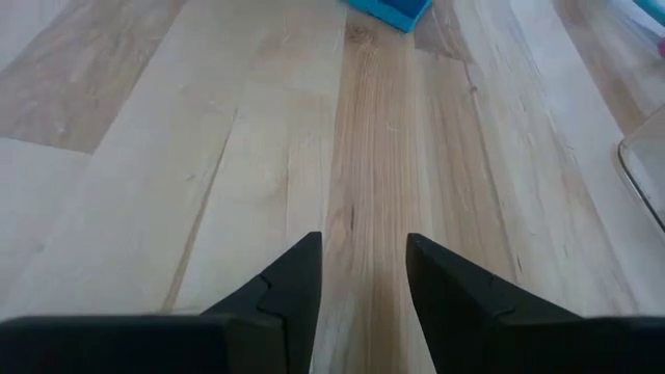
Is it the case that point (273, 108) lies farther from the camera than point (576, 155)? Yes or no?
no
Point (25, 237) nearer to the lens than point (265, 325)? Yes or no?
no
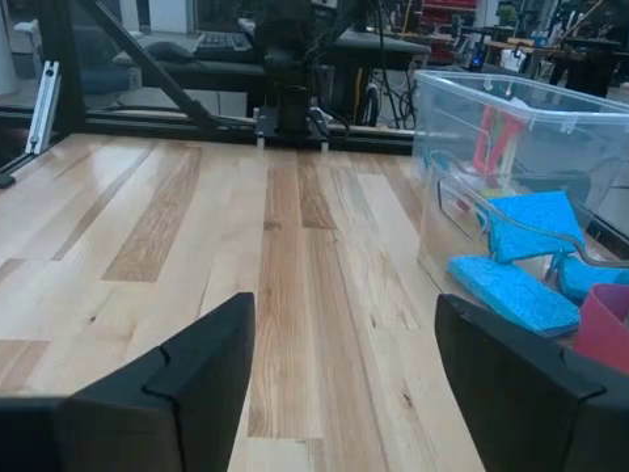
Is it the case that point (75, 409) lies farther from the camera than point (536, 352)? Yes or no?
no
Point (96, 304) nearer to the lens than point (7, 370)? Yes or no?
no
